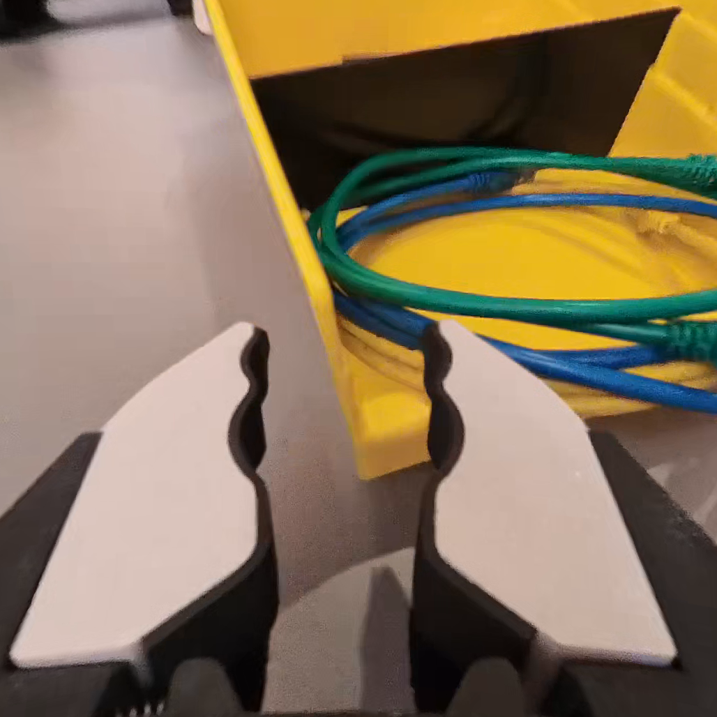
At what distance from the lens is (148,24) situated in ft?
1.468

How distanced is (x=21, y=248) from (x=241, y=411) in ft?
0.861

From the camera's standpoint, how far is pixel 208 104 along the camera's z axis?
374 millimetres

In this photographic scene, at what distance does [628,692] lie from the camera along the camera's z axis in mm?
57

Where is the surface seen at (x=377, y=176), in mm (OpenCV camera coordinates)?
(9, -85, 266)

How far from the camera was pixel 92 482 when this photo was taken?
82 millimetres

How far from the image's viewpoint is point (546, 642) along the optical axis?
6.2 cm

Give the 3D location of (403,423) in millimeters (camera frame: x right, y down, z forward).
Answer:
(13, 19, 164)

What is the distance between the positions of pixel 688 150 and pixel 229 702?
0.295m

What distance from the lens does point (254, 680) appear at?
0.558 feet

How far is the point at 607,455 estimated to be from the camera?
3.44 inches

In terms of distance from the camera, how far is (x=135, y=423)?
94mm

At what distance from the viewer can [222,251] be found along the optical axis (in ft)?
0.948

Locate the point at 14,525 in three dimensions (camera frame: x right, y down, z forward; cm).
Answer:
(-4.6, 2.3, 7.5)

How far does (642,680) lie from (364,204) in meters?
0.244
